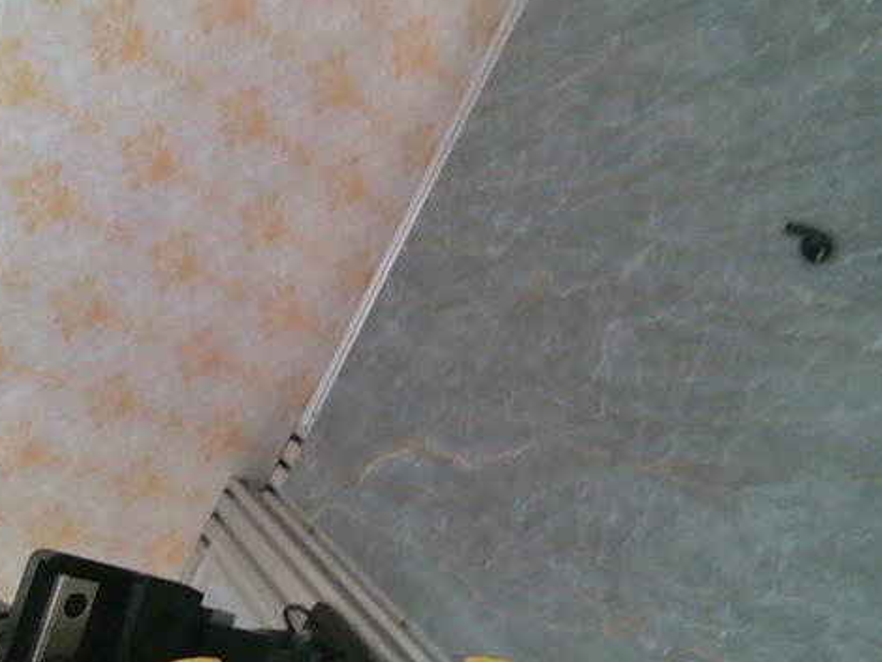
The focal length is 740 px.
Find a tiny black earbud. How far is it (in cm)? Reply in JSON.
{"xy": [815, 241], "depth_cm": 40.0}
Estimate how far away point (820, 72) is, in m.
0.431
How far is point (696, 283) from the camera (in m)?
0.453
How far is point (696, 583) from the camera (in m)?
0.402
